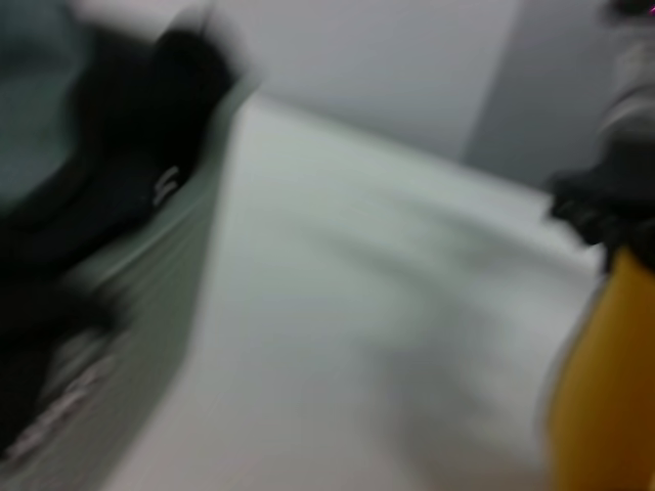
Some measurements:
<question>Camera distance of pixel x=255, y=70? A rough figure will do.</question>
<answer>0.78 metres</answer>
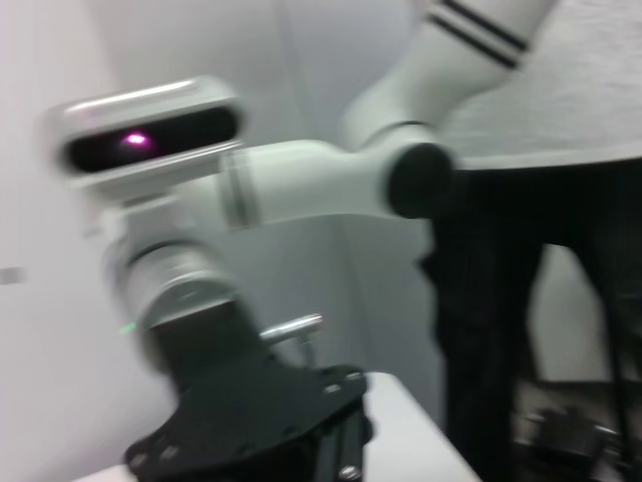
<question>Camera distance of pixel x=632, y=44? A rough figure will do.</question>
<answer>0.81 metres</answer>
